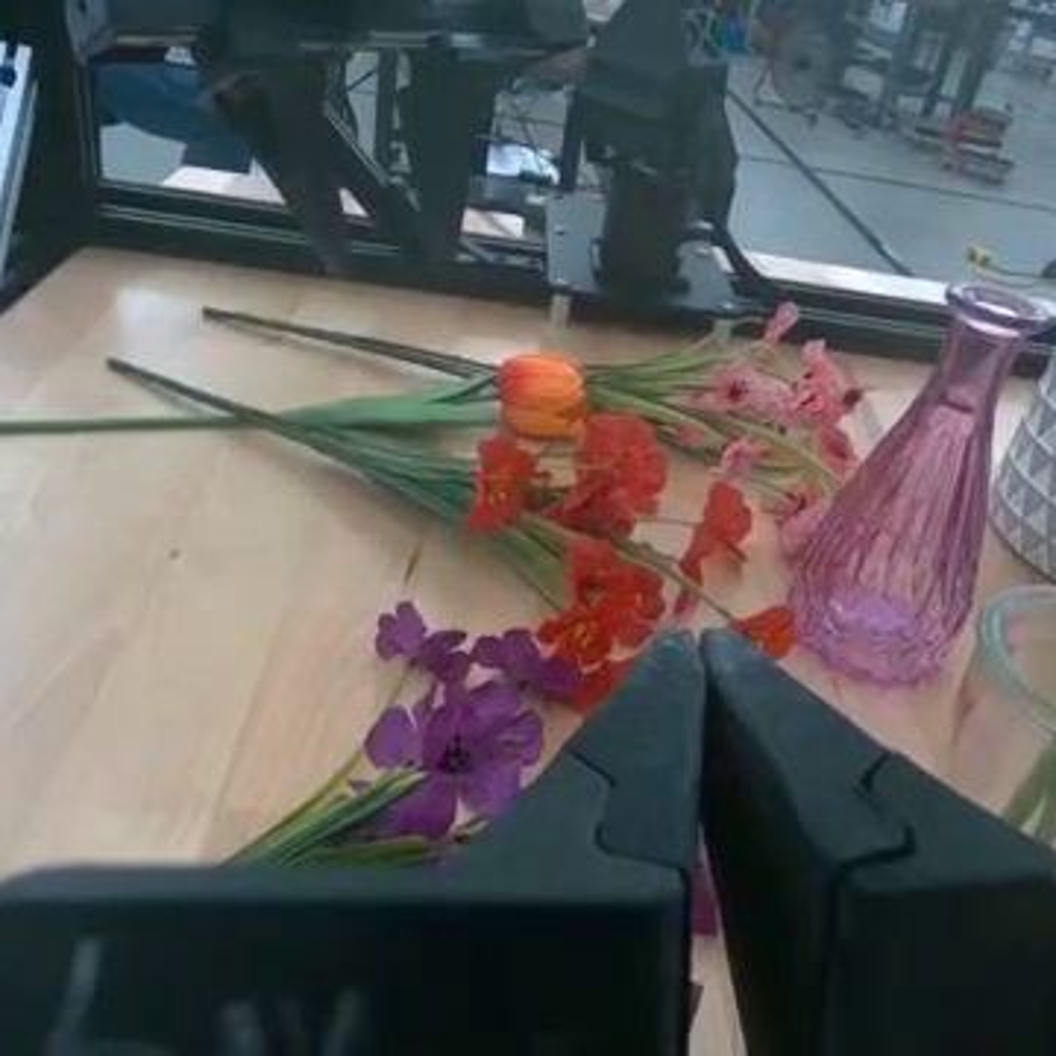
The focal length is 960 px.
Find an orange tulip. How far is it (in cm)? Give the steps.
Pixel: (541, 382)
Edge pixels: (503, 396), (585, 396)
Size in the image = 585 - 503 = 82 px
Actual size: about 4.0 cm
Distance from the camera = focal length * actual size / size in the image = 960 * 4.0 / 82 = 46.8 cm
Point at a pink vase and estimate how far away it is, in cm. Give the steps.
Pixel: (893, 547)
Edge pixels: (840, 670), (1025, 300)
Size in the image = sqrt((1025 - 840)^2 + (670 - 300)^2) = 414 px
Actual size: about 14.9 cm
Distance from the camera = focal length * actual size / size in the image = 960 * 14.9 / 414 = 34.6 cm
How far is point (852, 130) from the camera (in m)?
4.260
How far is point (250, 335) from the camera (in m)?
0.513
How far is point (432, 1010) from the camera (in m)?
0.034
